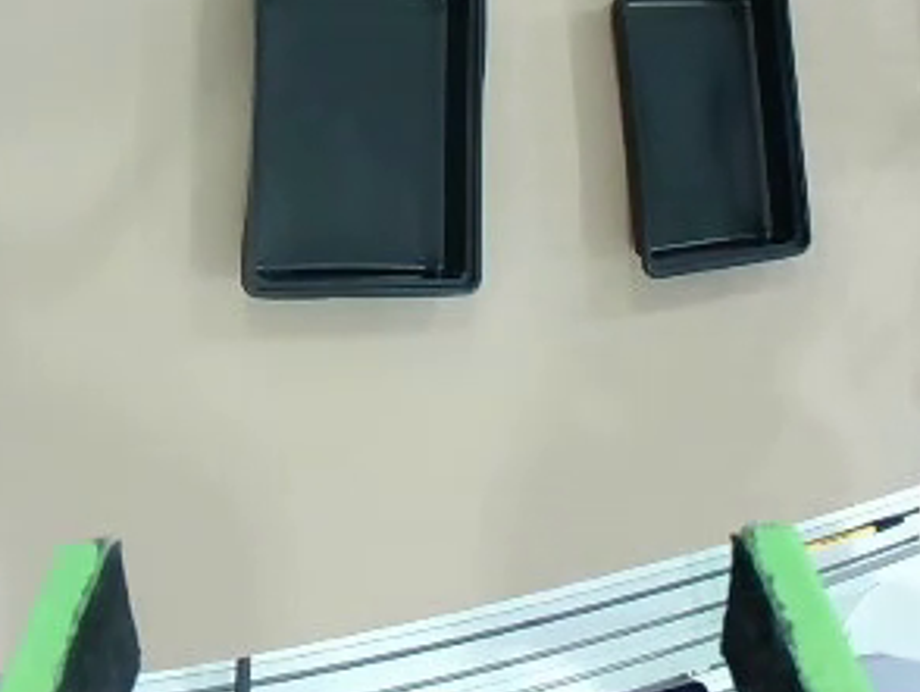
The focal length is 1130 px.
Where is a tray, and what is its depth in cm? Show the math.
Location: (370, 39)
Endpoints: (253, 120), (479, 123)
Apparent span = √((479 - 253)² + (123 - 120)²) = 226 px
Actual span ≈ 13.0 cm
Distance from the camera = focal length × actual span / apparent span = 1130 × 13.0 / 226 = 65.0 cm
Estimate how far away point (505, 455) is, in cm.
68.4
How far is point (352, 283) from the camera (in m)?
0.613
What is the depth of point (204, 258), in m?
0.610
